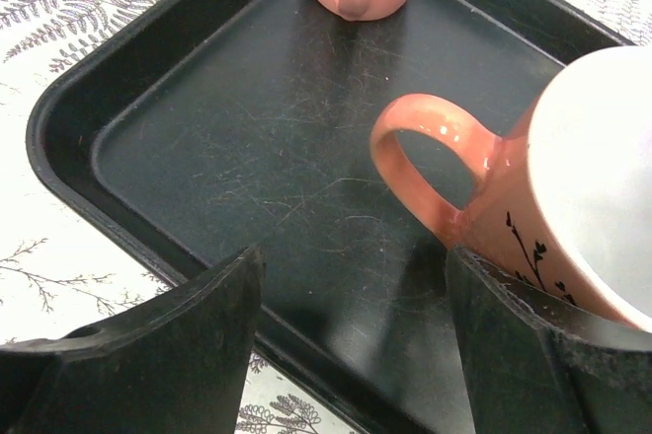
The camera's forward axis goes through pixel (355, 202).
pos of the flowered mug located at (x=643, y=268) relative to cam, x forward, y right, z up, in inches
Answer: (5.5, 3.7, -0.9)
